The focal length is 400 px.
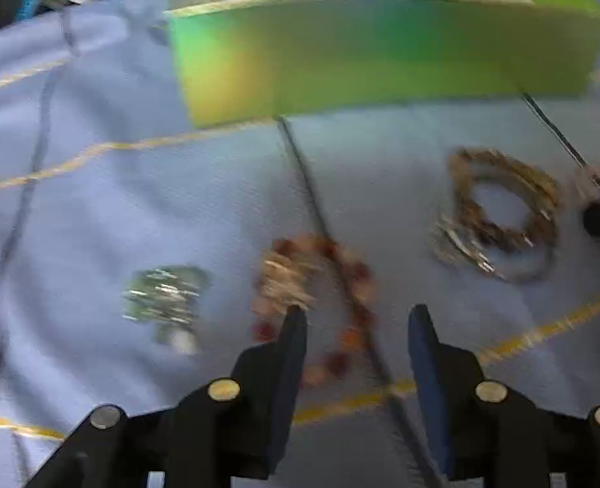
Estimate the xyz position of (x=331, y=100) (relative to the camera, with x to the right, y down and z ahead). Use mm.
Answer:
(16, -80, 213)

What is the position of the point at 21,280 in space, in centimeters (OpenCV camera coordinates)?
(-14.0, 2.1, 16.4)

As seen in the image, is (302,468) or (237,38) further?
(237,38)

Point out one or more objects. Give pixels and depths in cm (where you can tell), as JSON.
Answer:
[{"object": "red bead bracelet", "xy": [348, 275]}, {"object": "green ornament", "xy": [166, 298], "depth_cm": 16.0}]

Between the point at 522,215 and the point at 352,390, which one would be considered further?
the point at 522,215

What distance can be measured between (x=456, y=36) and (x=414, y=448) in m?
0.20

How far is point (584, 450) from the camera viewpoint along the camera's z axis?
57 millimetres

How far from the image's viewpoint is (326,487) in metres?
0.12

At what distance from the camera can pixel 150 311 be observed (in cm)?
15.7

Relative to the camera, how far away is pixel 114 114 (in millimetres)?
231

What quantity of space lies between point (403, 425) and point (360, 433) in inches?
0.62

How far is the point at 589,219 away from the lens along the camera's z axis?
162 millimetres

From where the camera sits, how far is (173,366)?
144 mm

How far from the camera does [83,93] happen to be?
24.6 centimetres

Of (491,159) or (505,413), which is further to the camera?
(491,159)

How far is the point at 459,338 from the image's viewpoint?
14.6cm

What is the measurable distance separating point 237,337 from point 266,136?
0.11m

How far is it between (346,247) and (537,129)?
0.15 meters
